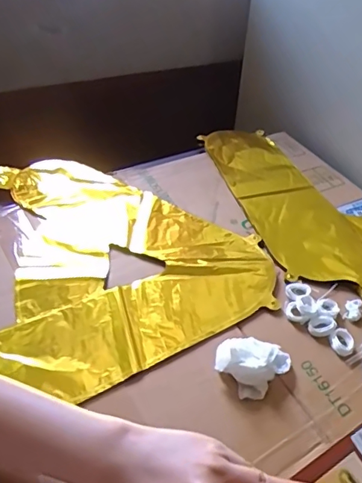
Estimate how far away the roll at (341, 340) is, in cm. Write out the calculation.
Opposite edges: (333, 332), (352, 354)
Real size ≈ 3.1 cm
Size in the image = sqrt((352 - 333)^2 + (354 - 332)^2) = 29 px
Focal length ≈ 480 px
Depth = focal length * real size / size in the image = 480 * 3.1 / 29 = 51.3 cm
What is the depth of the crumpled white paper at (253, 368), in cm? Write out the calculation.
Opposite edges: (214, 368), (290, 368)
Real size ≈ 7.2 cm
Size in the image = 290 - 214 = 76 px
Depth = focal length * real size / size in the image = 480 * 7.2 / 76 = 45.5 cm
